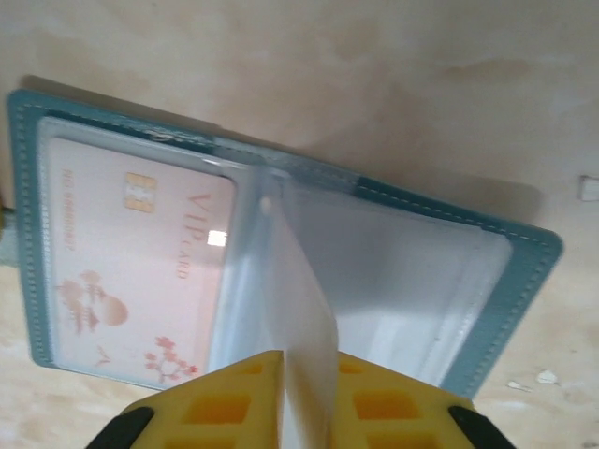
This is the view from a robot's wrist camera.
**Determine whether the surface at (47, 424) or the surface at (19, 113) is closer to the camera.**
the surface at (19, 113)

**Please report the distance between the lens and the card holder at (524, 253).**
approx. 11.0 cm

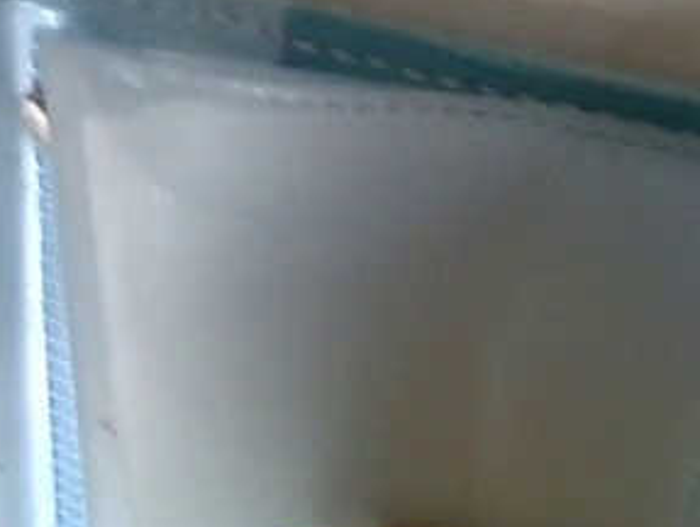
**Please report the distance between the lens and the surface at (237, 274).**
approx. 8.5 cm

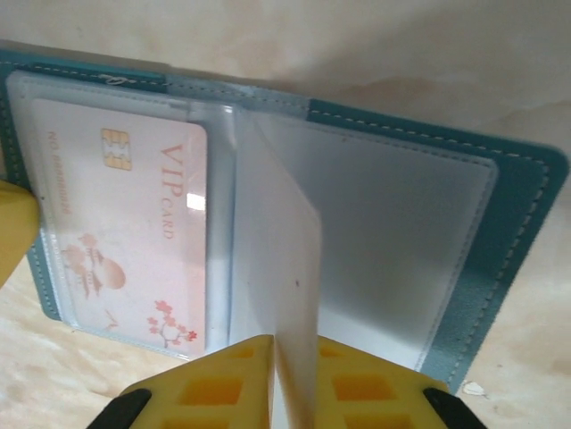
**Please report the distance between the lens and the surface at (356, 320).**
approx. 11.0 cm

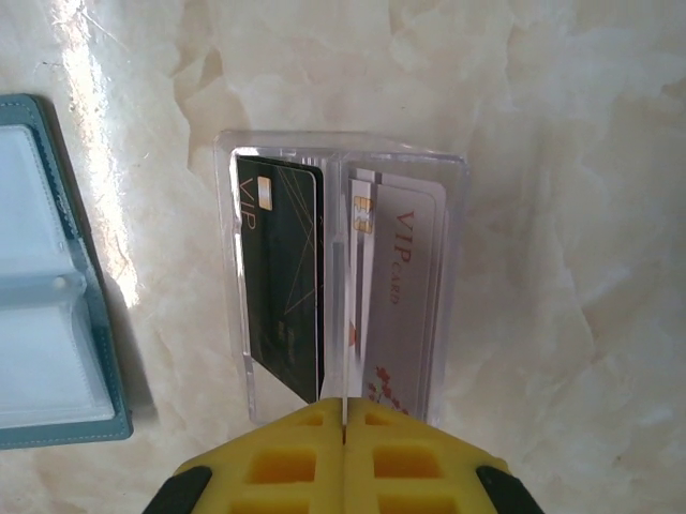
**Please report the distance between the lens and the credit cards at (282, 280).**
approx. 14.9 cm

